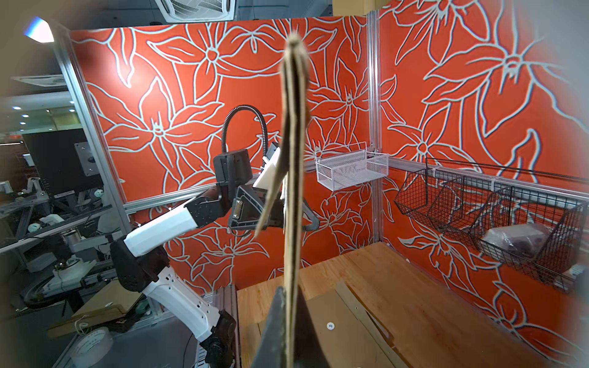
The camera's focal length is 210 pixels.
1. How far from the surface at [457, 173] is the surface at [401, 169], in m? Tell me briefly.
Looks like 0.210 m.
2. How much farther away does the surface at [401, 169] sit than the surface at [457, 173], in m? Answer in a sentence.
It's 0.201 m deeper.
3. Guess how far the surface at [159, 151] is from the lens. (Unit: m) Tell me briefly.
0.710 m, roughly.
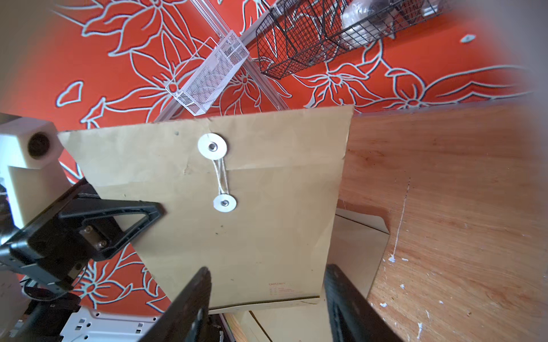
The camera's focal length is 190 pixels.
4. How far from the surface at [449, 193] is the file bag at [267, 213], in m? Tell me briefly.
Looks like 0.379 m.
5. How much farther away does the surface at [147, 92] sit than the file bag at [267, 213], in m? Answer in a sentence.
It's 0.414 m deeper.
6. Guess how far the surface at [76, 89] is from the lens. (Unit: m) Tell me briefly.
0.536 m, roughly.
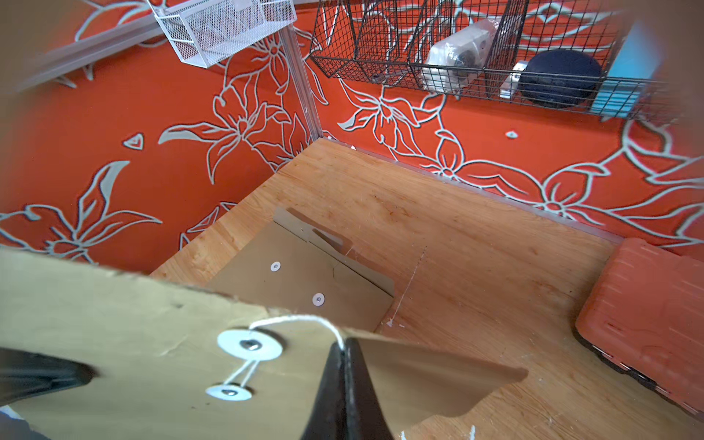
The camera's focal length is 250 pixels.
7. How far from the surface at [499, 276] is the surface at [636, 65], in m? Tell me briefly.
Looks like 0.325 m.
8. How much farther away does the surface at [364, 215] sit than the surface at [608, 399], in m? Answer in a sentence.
It's 0.300 m deeper.
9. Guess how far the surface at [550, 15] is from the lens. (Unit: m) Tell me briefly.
0.373 m, roughly.
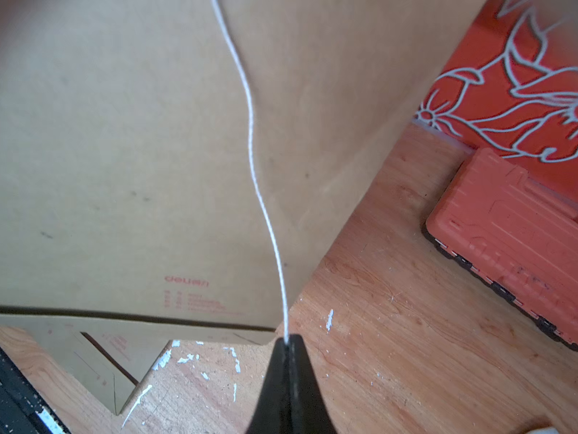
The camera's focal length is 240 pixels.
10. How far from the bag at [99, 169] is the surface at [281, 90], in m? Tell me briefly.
Looks like 0.071 m.
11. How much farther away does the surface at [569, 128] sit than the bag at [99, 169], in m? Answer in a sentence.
It's 0.316 m deeper.
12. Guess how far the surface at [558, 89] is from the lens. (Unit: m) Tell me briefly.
0.379 m, roughly.
